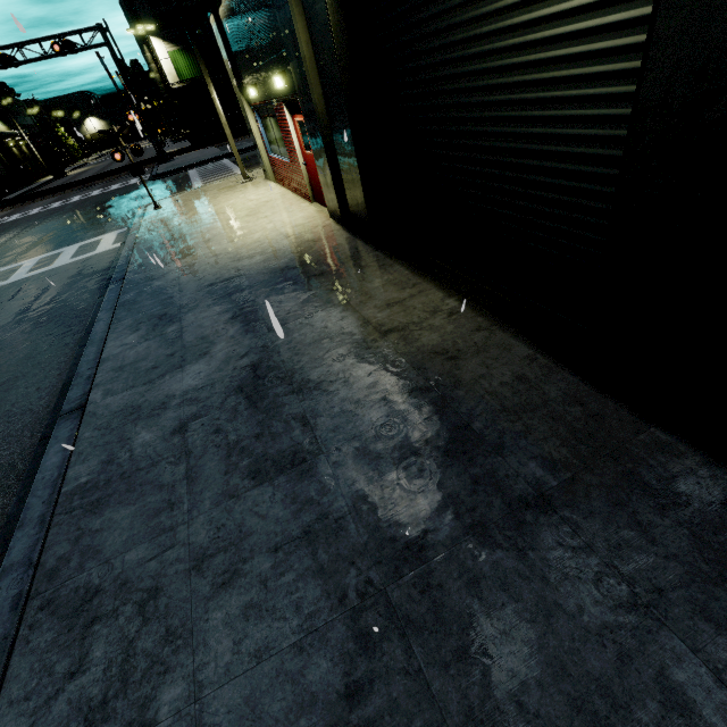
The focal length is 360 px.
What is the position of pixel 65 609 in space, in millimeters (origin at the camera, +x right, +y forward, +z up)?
(-2211, 2695, -1824)

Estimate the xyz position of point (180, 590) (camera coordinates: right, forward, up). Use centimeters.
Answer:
(-132, 262, -164)

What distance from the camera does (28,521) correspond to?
3.39m

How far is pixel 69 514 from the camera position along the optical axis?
3393 millimetres

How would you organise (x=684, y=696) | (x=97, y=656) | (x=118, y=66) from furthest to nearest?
1. (x=118, y=66)
2. (x=97, y=656)
3. (x=684, y=696)

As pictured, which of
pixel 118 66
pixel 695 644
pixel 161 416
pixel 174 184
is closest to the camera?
pixel 695 644

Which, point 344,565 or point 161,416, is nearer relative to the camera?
point 344,565

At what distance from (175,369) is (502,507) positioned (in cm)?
437

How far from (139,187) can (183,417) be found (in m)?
26.1

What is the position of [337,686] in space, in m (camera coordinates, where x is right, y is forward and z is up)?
(-0.14, 2.02, -1.80)

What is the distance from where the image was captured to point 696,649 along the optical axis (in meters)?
1.84

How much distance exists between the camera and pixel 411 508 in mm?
2727

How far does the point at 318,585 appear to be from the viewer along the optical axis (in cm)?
245

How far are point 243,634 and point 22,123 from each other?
295 feet

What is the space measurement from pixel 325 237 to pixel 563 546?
6997 mm

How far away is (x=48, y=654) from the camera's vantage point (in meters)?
2.48

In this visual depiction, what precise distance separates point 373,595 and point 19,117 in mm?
91170

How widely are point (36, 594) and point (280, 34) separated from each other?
967 centimetres

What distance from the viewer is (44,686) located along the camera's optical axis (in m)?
2.33

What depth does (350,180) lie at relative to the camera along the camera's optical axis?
7.19 m

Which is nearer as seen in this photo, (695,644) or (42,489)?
(695,644)

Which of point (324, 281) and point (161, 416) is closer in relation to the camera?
point (161, 416)

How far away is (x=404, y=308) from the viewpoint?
491 cm
